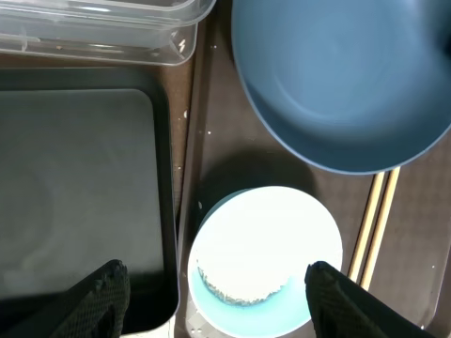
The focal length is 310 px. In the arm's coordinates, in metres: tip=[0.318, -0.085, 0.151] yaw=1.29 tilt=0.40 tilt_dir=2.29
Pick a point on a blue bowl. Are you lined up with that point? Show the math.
Blue bowl: pixel (357, 87)
Spot straight below the gripper: (172, 187)
Offset right in the picture: about 0.158 m
Offset up in the picture: about 0.084 m
Picture right, in the arm's axes = (cos(yaw), sin(yaw)) = (cos(1.29), sin(1.29)) = (0.277, 0.961)
Picture up, in the arm's axes = (-sin(yaw), cos(yaw)) = (-0.961, 0.277)
Move = offset right * picture right + offset up * picture up = 0.158 * (0.277, 0.961) + 0.084 * (-0.961, 0.277) = (-0.037, 0.175) m
Goal = tip + move = (0.318, -0.085) + (-0.037, 0.175) = (0.281, 0.090) m
Length of the move = sqrt((-0.037)^2 + 0.175^2) = 0.179 m
Lined up (within 0.02 m)? 0.179 >= 0.02, so no
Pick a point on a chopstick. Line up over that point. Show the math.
Chopstick: pixel (388, 196)
Spot straight below the gripper: (172, 187)
Offset right in the picture: about 0.205 m
Offset up in the picture: about -0.015 m
Picture right, in the arm's axes = (cos(yaw), sin(yaw)) = (cos(1.29), sin(1.29)) = (0.277, 0.961)
Picture up, in the arm's axes = (-sin(yaw), cos(yaw)) = (-0.961, 0.277)
Move = offset right * picture right + offset up * picture up = 0.205 * (0.277, 0.961) + (-0.015) * (-0.961, 0.277) = (0.071, 0.193) m
Goal = tip + move = (0.318, -0.085) + (0.071, 0.193) = (0.389, 0.108) m
Length of the move = sqrt(0.071^2 + 0.193^2) = 0.206 m
Lined up before moving (within 0.02 m)? 0.206 >= 0.02, so no
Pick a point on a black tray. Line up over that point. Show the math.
Black tray: pixel (29, 132)
Spot straight below the gripper: (172, 187)
Offset right in the picture: about -0.103 m
Offset up in the picture: about 0.042 m
Picture right, in the arm's axes = (cos(yaw), sin(yaw)) = (cos(1.29), sin(1.29)) = (0.277, 0.961)
Picture up, in the arm's axes = (-sin(yaw), cos(yaw)) = (-0.961, 0.277)
Move = offset right * picture right + offset up * picture up = -0.103 * (0.277, 0.961) + 0.042 * (-0.961, 0.277) = (-0.069, -0.087) m
Goal = tip + move = (0.318, -0.085) + (-0.069, -0.087) = (0.249, -0.172) m
Length of the move = sqrt((-0.069)^2 + (-0.087)^2) = 0.111 m
Lined up before moving (within 0.02 m)? 0.111 >= 0.02, so no
